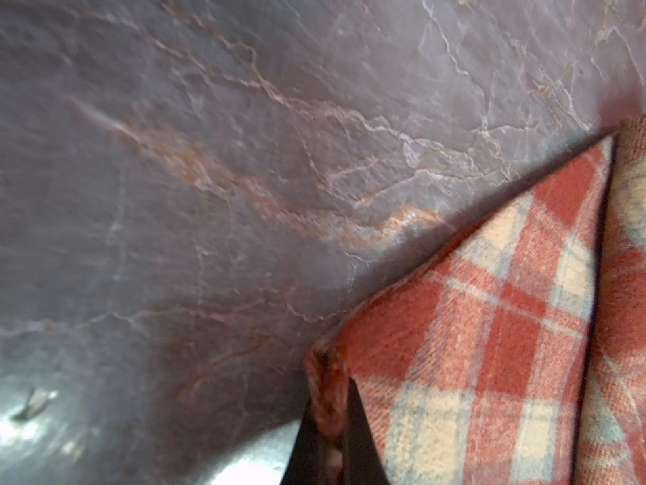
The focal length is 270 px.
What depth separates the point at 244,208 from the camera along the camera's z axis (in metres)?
0.09

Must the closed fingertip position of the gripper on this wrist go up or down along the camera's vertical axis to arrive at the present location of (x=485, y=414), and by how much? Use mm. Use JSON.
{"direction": "down", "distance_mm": 28}

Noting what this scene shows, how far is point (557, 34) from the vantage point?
0.15 meters

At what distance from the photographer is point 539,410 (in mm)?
150

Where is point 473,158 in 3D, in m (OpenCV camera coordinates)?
(0.071, -0.037, 0.125)

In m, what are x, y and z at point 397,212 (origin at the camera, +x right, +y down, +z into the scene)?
(0.030, -0.011, 0.109)

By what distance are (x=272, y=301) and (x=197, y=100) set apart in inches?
2.35

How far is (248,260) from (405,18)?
0.10 meters

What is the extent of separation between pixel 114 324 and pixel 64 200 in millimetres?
31

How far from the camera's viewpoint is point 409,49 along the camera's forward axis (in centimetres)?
10.6

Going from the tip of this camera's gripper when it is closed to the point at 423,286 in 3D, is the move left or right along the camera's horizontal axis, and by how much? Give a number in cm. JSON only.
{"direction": "right", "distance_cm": 3.9}

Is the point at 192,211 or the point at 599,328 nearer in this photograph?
the point at 192,211

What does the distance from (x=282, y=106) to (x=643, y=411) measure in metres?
0.27

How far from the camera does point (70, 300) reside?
6.9 cm

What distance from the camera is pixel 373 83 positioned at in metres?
0.10

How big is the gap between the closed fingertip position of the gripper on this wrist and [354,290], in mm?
35

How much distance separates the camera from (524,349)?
0.14 meters

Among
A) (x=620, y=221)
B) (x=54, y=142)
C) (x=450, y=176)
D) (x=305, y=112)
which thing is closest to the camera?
(x=54, y=142)

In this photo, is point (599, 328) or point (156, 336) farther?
point (599, 328)

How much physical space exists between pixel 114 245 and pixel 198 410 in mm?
50

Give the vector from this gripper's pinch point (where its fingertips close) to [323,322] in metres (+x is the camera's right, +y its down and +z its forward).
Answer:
(-0.002, -0.023, 0.004)

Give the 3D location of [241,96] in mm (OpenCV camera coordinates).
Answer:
(-24, -41, 82)

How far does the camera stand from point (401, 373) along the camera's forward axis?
0.11 m

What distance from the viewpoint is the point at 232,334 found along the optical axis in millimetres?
86

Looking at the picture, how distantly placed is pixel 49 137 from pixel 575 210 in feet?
0.75

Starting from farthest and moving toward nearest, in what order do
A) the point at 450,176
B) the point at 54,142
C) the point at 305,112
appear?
1. the point at 450,176
2. the point at 305,112
3. the point at 54,142

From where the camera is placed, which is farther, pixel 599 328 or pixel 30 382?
pixel 599 328
